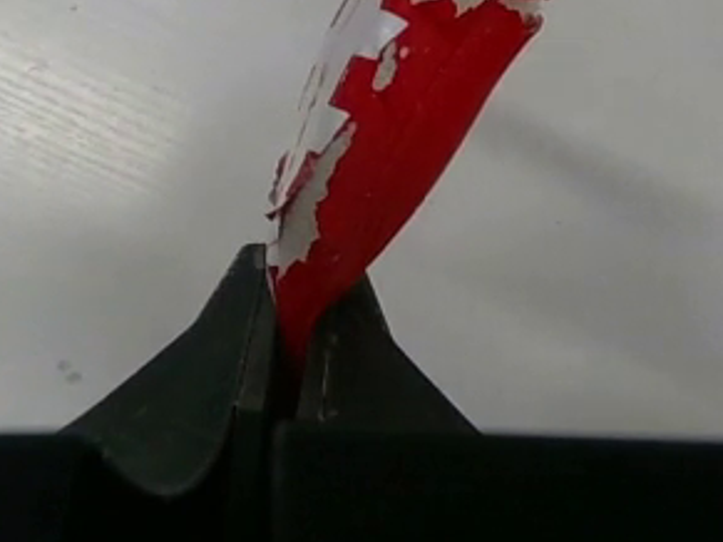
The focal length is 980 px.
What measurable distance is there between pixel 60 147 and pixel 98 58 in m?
0.03

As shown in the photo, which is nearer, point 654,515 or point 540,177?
point 654,515

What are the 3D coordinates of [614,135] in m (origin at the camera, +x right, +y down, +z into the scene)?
(0.101, -0.054, 0.388)

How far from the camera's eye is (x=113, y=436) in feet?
0.27

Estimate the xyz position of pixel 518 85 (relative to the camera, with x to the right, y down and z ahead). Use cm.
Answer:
(6.1, -7.2, 37.7)

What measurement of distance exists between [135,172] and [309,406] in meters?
0.27

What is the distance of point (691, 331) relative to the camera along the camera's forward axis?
0.40 m

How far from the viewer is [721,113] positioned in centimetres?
40.1

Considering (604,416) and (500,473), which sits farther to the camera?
(604,416)

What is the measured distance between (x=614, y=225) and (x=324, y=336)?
30.1cm

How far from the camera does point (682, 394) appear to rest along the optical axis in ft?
1.32

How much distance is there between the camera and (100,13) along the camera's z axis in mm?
334

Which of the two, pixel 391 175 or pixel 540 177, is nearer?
pixel 391 175

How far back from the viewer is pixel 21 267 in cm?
33.2

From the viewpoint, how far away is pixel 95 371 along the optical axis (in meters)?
0.34

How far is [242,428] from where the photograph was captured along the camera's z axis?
85 millimetres

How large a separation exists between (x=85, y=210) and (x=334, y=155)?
0.25 meters

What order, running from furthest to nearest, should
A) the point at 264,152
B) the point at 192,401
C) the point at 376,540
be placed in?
the point at 264,152 → the point at 192,401 → the point at 376,540

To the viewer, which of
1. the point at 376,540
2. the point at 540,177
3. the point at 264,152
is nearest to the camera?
the point at 376,540

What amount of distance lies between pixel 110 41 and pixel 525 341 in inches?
7.53

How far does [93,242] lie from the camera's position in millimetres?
338

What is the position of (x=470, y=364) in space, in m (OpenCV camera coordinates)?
(0.041, 0.035, 0.377)
